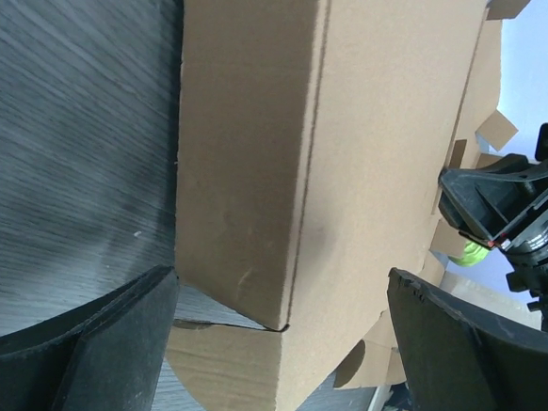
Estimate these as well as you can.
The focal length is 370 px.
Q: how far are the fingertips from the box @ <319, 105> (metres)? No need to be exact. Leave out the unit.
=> 0.07
